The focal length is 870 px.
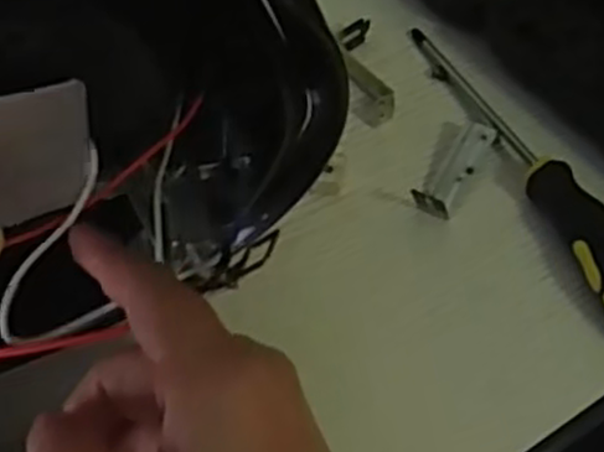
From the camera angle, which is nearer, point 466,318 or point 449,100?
point 466,318

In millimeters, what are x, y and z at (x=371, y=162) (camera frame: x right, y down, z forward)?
(33, -30, 418)

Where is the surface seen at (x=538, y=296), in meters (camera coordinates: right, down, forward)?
(0.102, 0.031, 0.369)

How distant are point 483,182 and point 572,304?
0.236 ft

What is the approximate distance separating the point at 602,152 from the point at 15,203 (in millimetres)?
263

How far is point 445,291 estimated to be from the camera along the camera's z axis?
381 mm

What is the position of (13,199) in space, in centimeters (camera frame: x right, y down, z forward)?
(-8.1, -0.8, 26.1)

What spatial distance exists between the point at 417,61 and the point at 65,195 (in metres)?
0.238

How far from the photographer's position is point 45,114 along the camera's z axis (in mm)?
253

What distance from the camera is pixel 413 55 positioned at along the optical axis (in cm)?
45.6

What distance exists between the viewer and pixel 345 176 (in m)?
0.412

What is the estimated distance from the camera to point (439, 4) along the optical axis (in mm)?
455

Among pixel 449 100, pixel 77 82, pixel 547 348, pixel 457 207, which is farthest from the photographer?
pixel 449 100

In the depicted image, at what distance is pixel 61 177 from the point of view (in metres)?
0.266

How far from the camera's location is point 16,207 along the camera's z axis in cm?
26.3

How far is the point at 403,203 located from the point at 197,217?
0.133 meters

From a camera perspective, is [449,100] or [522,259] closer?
[522,259]

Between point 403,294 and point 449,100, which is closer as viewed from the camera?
point 403,294

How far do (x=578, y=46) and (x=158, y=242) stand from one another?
0.803ft

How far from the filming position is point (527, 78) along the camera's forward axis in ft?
1.409

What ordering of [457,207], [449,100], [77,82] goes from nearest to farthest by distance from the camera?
[77,82] < [457,207] < [449,100]

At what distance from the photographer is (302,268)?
0.391 m

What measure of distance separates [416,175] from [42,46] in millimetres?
213
